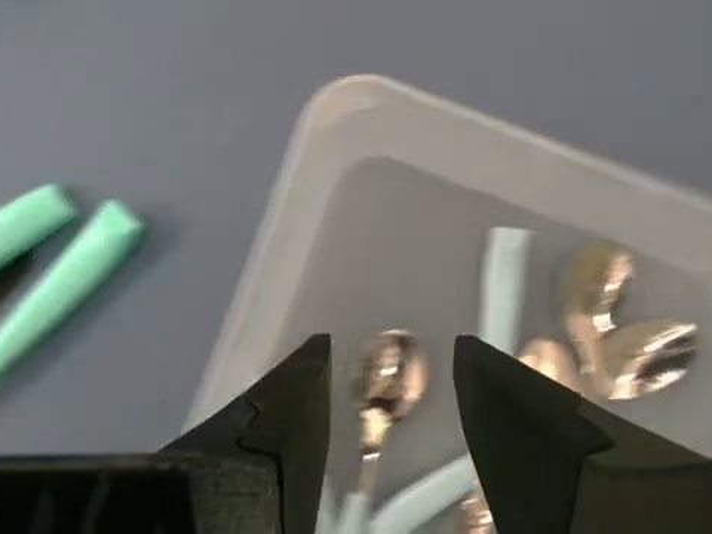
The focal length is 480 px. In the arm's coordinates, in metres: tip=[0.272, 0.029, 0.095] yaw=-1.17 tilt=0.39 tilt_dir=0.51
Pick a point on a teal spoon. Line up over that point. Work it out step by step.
Teal spoon: at (15, 227)
Going straight down, the gripper lands at: (386, 324)
Error right in the picture ≈ -0.163 m
Error up in the picture ≈ 0.043 m
Picture right, in the arm's axes = (cos(yaw), sin(yaw)) = (cos(-1.17), sin(-1.17)) = (0.390, -0.921)
Picture up, in the arm's axes = (-sin(yaw), cos(yaw)) = (0.921, 0.390)
Move = error right × picture right + error up × picture up = -0.163 × (0.390, -0.921) + 0.043 × (0.921, 0.390) = (-0.024, 0.167) m
Target = tip + move = (0.272, 0.029) + (-0.024, 0.167) = (0.248, 0.196) m
Length of the move = √((-0.024)² + 0.167²) = 0.169 m
Already lined up (within 0.02 m)? 0.169 ≥ 0.02, so no
